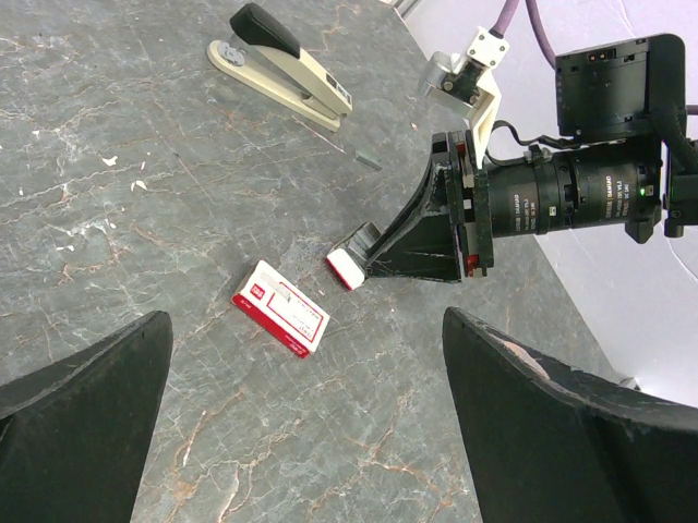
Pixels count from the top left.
The z-distance from the camera to the spot at pixel (629, 474) is 6.6 centimeters.
The z-distance from the camera to the spot at pixel (49, 258) is 25.3 centimeters.
The z-distance from the camera to the spot at pixel (199, 82) is 40.7 centimeters.
